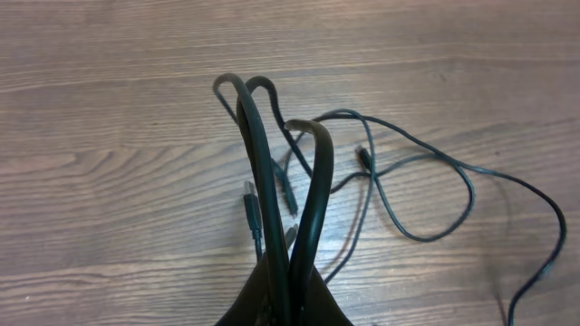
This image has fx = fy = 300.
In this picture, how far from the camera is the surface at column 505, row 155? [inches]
Its depth is about 14.7 in.
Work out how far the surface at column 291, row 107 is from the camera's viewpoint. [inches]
14.4 in.
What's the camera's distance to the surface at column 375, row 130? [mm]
Looks like 367 mm.
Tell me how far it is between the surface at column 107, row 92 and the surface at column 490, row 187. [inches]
approx 18.9 in
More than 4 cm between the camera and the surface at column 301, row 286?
Yes
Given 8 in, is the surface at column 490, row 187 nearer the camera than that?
No
